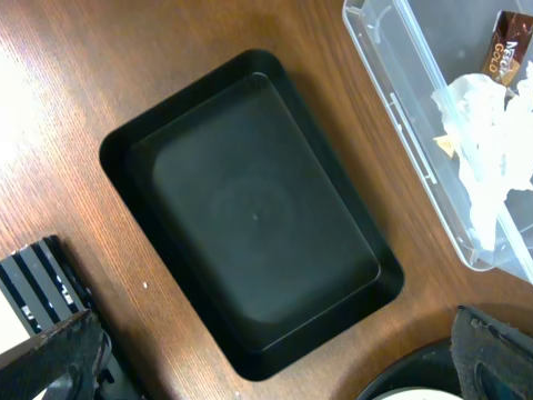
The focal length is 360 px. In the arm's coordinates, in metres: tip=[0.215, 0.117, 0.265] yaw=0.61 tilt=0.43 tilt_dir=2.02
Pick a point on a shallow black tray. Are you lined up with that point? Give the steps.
Shallow black tray: pixel (255, 211)
Spot straight below the gripper: (258, 225)
Error right in the image ≈ -0.002 m
Error up in the image ≈ 0.014 m
Image right, in the arm's axes = (cos(yaw), sin(yaw)) = (cos(0.61), sin(0.61)) = (0.820, 0.573)
Image up, in the arm's axes = (-sin(yaw), cos(yaw)) = (-0.573, 0.820)
Move = error right × image right + error up × image up = -0.002 × (0.820, 0.573) + 0.014 × (-0.573, 0.820) = (-0.010, 0.010) m
New position = tip + move = (0.215, 0.117) + (-0.010, 0.010) = (0.205, 0.127) m
Distance to move = √((-0.010)² + 0.010²) = 0.014 m
Lined up (within 0.02 m)? 0.014 < 0.02, so yes
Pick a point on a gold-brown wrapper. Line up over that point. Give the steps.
Gold-brown wrapper: pixel (510, 41)
Spot straight below the gripper: (258, 225)
Error right in the image ≈ 0.248 m
Error up in the image ≈ 0.188 m
Image right, in the arm's axes = (cos(yaw), sin(yaw)) = (cos(0.61), sin(0.61)) = (0.820, 0.573)
Image up, in the arm's axes = (-sin(yaw), cos(yaw)) = (-0.573, 0.820)
Move = error right × image right + error up × image up = 0.248 × (0.820, 0.573) + 0.188 × (-0.573, 0.820) = (0.096, 0.296) m
New position = tip + move = (0.215, 0.117) + (0.096, 0.296) = (0.311, 0.413) m
Distance to move = √(0.096² + 0.296²) = 0.311 m
Lined up already (within 0.02 m)? 0.311 ≥ 0.02, so no
